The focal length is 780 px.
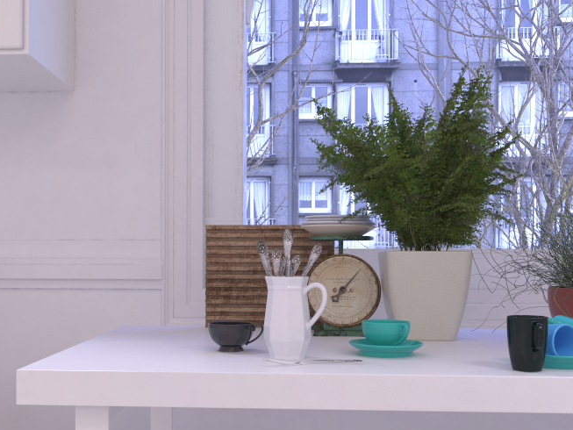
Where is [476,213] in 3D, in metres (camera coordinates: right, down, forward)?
(0.36, 0.00, 1.52)

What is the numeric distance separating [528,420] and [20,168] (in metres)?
1.52

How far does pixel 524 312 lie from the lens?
2.08 m

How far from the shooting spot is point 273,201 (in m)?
5.45

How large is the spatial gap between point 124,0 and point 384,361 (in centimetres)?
136

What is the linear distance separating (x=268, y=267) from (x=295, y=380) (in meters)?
0.24

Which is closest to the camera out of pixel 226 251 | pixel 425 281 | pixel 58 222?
pixel 425 281

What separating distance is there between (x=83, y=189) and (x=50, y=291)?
0.29 m

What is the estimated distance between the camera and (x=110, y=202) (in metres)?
2.10

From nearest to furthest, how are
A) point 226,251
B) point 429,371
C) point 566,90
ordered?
point 429,371, point 226,251, point 566,90

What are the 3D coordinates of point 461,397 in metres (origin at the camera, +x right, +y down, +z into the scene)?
(0.24, 0.25, 1.07)

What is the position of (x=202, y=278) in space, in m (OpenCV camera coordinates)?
(-0.23, 0.17, 2.09)

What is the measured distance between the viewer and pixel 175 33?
212cm

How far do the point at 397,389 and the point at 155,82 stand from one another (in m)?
1.31

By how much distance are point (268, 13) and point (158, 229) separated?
3.73m

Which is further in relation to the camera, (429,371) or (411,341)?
(411,341)

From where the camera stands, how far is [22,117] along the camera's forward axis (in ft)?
6.92

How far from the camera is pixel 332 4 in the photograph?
5531mm

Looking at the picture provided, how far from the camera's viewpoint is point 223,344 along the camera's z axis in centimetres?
130

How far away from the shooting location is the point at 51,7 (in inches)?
75.2

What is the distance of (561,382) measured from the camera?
107cm

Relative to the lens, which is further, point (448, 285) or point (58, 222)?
point (58, 222)

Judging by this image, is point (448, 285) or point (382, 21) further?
point (382, 21)
